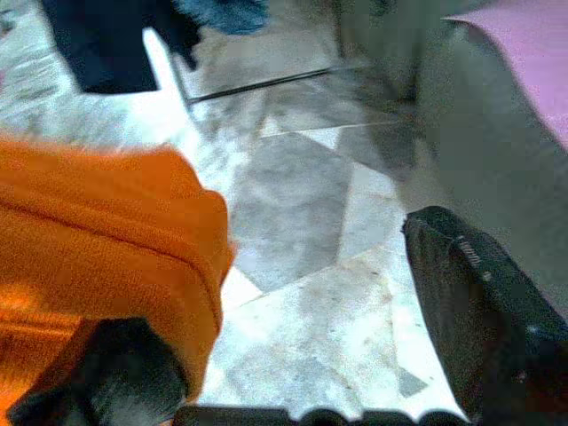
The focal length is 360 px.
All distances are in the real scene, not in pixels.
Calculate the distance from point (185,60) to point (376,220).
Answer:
569 millimeters
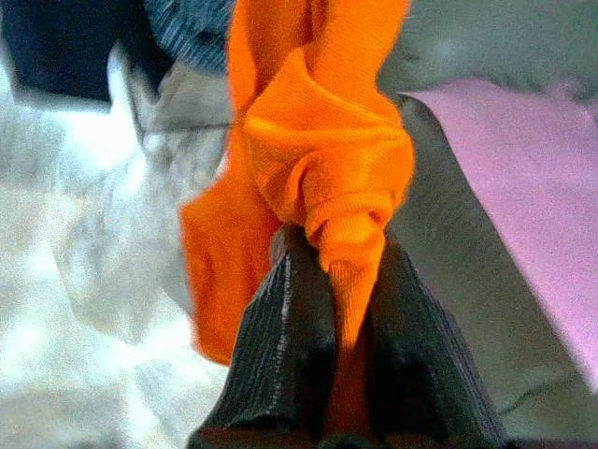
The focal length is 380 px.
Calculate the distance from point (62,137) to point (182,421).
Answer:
890 millimeters
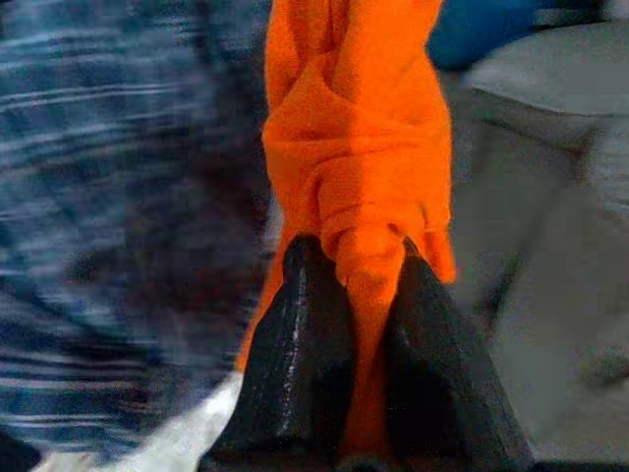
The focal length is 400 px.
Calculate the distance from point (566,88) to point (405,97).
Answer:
447 millimeters
